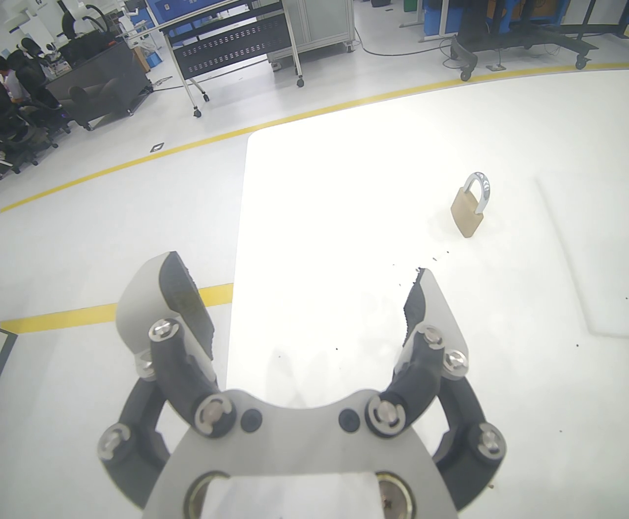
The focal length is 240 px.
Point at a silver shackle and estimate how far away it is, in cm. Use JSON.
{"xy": [477, 175], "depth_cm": 21.6}
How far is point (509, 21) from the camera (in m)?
1.825
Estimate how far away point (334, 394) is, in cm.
19.4
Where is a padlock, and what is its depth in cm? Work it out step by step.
Position in the image: (466, 210)
Opposite edges: (459, 229), (484, 175)
Size in the image = √((484 - 459)² + (229 - 175)²) = 60 px
Real size ≈ 6.1 cm
Distance = focal length × real size / size in the image = 240 × 6.1 / 60 = 24.4 cm
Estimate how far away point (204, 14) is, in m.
1.805
